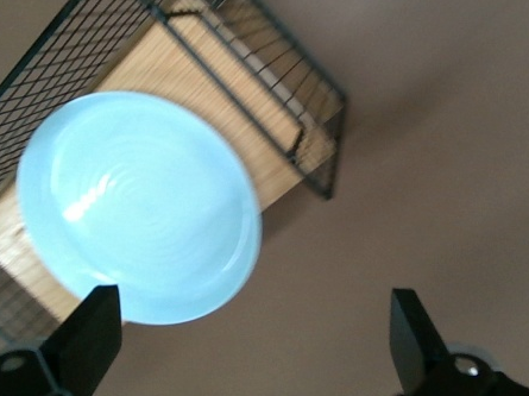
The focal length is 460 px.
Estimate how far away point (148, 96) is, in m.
0.297
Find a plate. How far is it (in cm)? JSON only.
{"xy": [138, 201], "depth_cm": 32.4}
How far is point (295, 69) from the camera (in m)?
0.444
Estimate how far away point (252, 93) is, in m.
0.279
